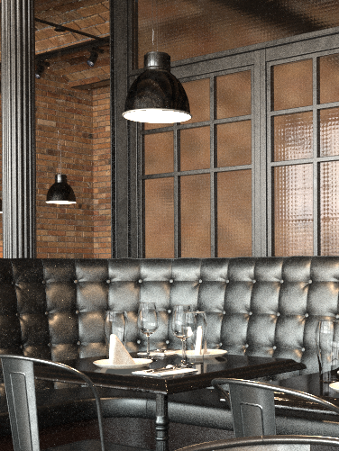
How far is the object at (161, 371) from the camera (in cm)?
300.5
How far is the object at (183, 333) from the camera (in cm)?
314.5
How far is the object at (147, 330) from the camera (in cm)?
337.0
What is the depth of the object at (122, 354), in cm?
316.6
